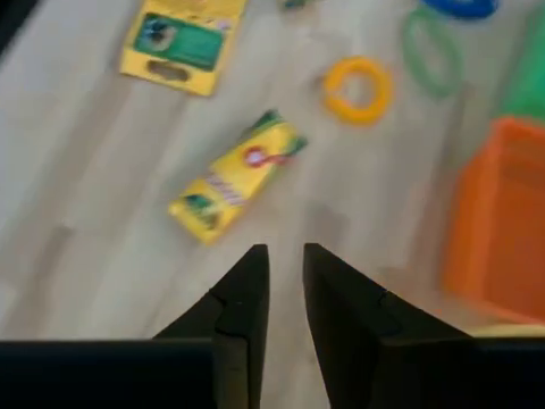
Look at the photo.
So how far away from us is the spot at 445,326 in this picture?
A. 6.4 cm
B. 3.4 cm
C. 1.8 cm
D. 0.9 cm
A. 6.4 cm
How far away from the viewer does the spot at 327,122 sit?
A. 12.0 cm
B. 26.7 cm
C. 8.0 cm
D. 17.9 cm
B. 26.7 cm
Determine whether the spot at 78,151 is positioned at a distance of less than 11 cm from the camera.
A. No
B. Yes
A. No
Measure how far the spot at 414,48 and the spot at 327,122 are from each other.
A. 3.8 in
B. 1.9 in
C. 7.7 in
A. 3.8 in
